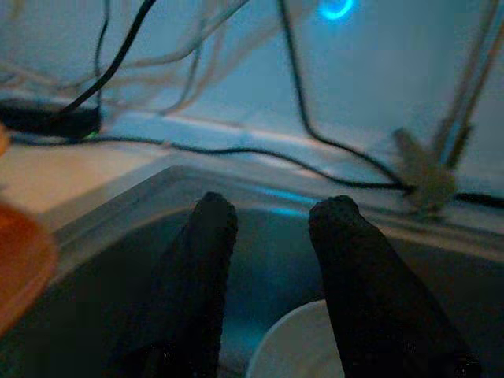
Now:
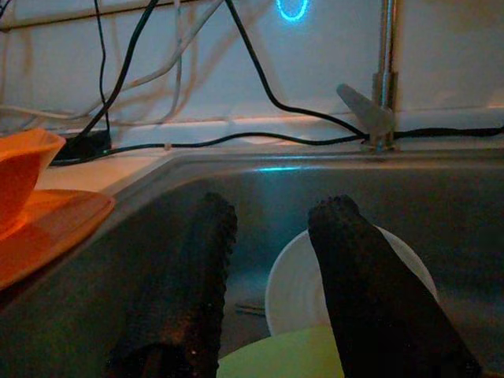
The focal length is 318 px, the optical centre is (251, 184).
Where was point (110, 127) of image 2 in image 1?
[102, 106]
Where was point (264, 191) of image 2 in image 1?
[272, 234]
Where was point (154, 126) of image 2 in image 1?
[155, 116]
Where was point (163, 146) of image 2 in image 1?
[160, 144]
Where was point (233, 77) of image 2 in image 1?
[260, 80]
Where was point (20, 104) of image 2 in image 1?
[1, 54]
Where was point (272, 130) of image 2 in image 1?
[293, 153]
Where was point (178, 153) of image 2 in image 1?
[176, 157]
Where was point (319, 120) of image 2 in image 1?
[354, 157]
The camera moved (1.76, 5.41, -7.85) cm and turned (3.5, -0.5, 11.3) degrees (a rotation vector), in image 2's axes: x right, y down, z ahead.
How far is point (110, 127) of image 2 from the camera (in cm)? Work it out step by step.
In image 1: (102, 106)
Lens distortion: small
Corrected for the turn = (102, 106) rotated by (-3.5, 0.5, -11.3) degrees = (97, 156)
Parallax in y = 156 - 127 = 29 px
Pixels from centre = 156 - 184 = -28 px
Depth = (focal length × move down - pixels from centre × move ahead) / parallax = (318 × 5.41 - (-28) × (-7.85)) / 29 = (1720.38 - 219.8) / 29 = 1500.58 / 29 = 51.7 cm
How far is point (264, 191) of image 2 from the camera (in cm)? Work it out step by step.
In image 1: (272, 234)
Lens distortion: small
Corrected for the turn = (272, 234) rotated by (-3.5, 0.5, -11.3) degrees = (286, 249)
Parallax in y = 249 - 191 = 58 px
Pixels from centre = 249 - 184 = 65 px
Depth = (focal length × move down - pixels from centre × move ahead) / parallax = (318 × 5.41 - 65 × (-7.85)) / 58 = (1720.38 - (-510.25)) / 58 = 2230.63 / 58 = 38.5 cm
